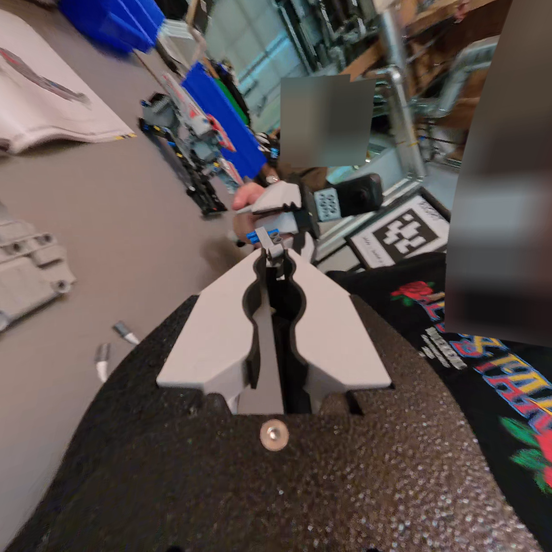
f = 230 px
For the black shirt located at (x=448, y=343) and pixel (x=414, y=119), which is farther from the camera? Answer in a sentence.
Pixel (x=414, y=119) is deeper.
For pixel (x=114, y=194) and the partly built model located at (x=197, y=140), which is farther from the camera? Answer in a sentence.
The partly built model located at (x=197, y=140) is deeper.
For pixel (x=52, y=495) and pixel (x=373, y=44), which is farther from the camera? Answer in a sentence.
Pixel (x=373, y=44) is deeper.
